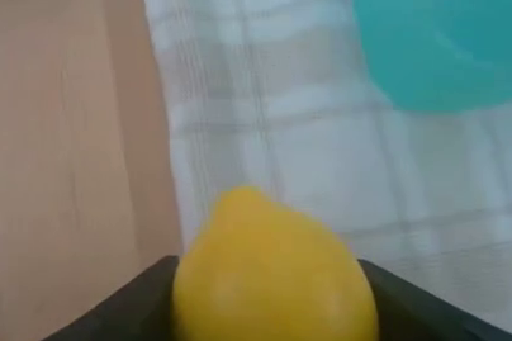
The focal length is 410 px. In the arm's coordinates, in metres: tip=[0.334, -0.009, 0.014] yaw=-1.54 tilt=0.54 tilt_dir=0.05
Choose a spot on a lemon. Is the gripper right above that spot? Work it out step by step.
Lemon: pixel (276, 331)
Going straight down, the gripper lands at: (268, 282)
Gap right in the picture ≈ -0.001 m
Gap up in the picture ≈ -0.009 m
Picture right, in the arm's axes = (cos(yaw), sin(yaw)) = (cos(-1.54), sin(-1.54)) = (0.031, -1.000)
Picture up, in the arm's axes = (-sin(yaw), cos(yaw)) = (1.000, 0.031)
Move = gap right × picture right + gap up × picture up = -0.001 × (0.031, -1.000) + (-0.009) × (1.000, 0.031) = (-0.009, 0.001) m
New position = tip + move = (0.334, -0.009) + (-0.009, 0.001) = (0.325, -0.008) m
Distance to move = √((-0.009)² + 0.001²) = 0.009 m
Lined up (within 0.02 m)? 0.009 < 0.02, so yes
